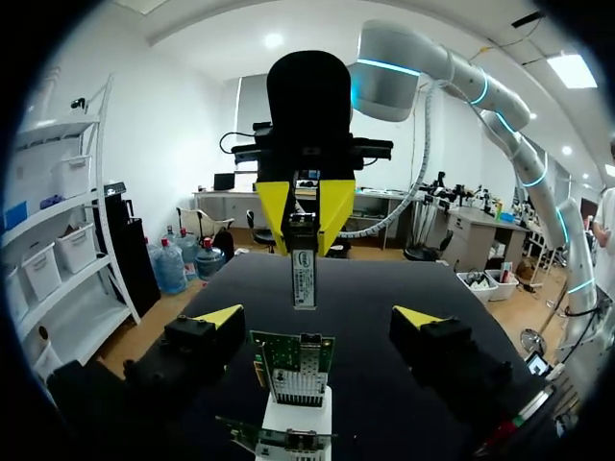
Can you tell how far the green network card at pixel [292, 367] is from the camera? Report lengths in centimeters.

About 15 centimeters.

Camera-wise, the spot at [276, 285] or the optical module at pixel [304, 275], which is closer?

The optical module at pixel [304, 275] is closer.

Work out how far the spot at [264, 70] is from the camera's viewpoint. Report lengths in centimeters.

About 218 centimeters from the camera.

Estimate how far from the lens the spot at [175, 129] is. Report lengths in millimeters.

Somewhere near 1674 millimeters.

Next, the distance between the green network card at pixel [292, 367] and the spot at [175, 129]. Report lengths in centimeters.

My estimate is 259 centimeters.

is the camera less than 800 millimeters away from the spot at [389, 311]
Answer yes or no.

yes

